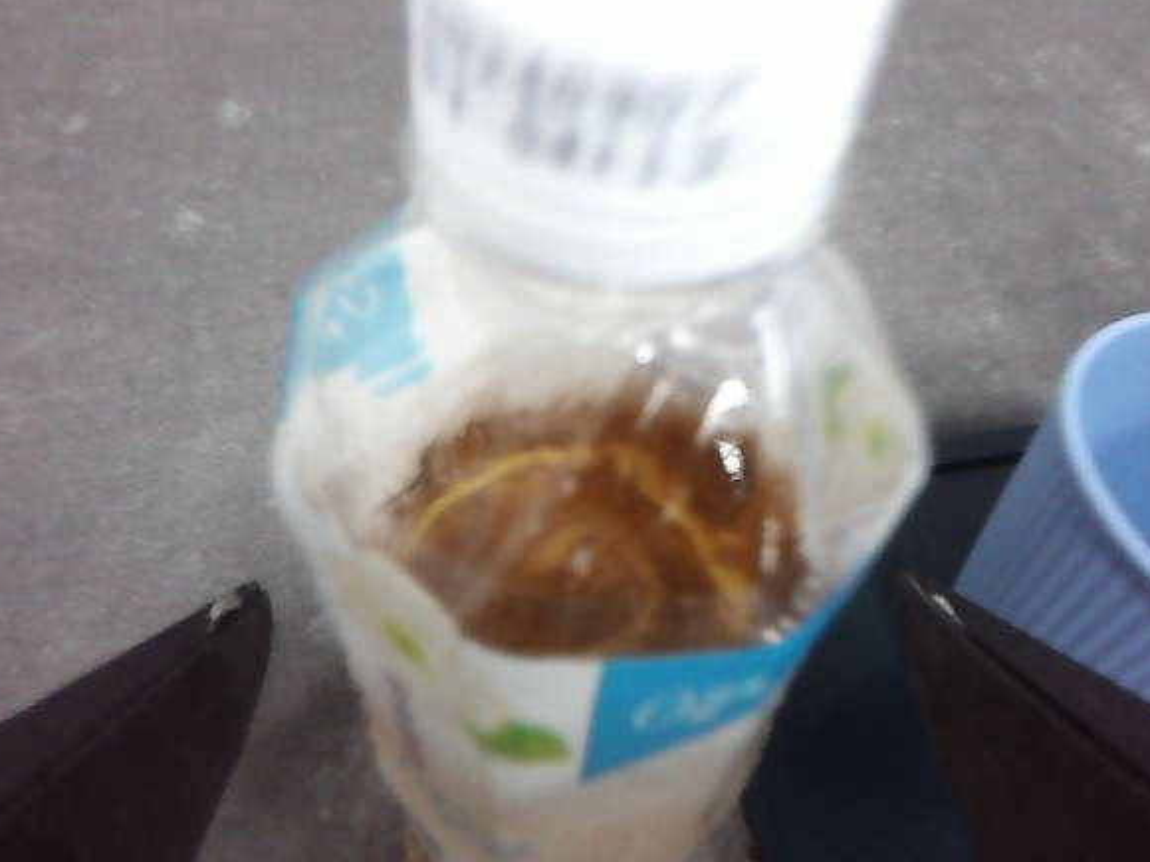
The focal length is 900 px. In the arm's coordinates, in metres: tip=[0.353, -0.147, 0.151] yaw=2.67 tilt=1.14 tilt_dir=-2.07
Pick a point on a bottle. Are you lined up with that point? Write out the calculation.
Bottle: pixel (601, 508)
Where the gripper would land if lowered straight down: (591, 627)
Error right in the image: about 0.002 m
Error up in the image: about 0.021 m
Image right, in the arm's axes = (cos(yaw), sin(yaw)) = (cos(2.67), sin(2.67)) = (-0.891, 0.454)
Image up, in the arm's axes = (-sin(yaw), cos(yaw)) = (-0.454, -0.891)
Move = error right * image right + error up * image up = 0.002 * (-0.891, 0.454) + 0.021 * (-0.454, -0.891) = (-0.011, -0.018) m
New position = tip + move = (0.353, -0.147) + (-0.011, -0.018) = (0.342, -0.165) m
Distance to move = sqrt((-0.011)^2 + (-0.018)^2) = 0.021 m
Lined up (within 0.02 m)? 0.021 >= 0.02, so no
